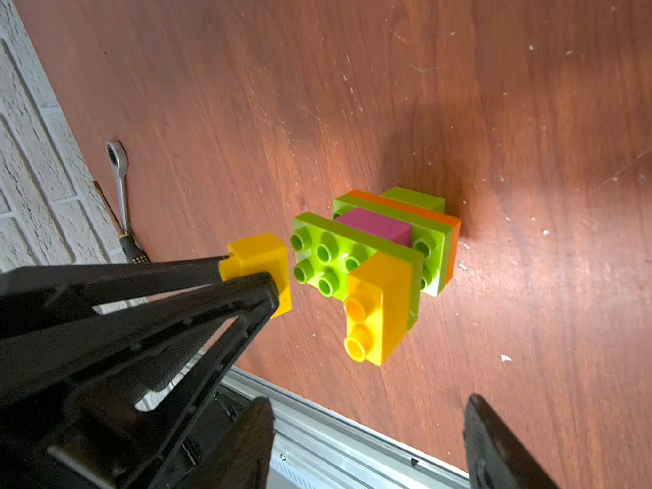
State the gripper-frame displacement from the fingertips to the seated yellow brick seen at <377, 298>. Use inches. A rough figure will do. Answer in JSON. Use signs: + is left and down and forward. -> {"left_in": 0, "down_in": -1, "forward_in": 1}
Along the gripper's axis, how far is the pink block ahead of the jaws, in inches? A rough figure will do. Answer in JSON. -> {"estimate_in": 3}
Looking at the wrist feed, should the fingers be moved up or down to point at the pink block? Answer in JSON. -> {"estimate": "up"}
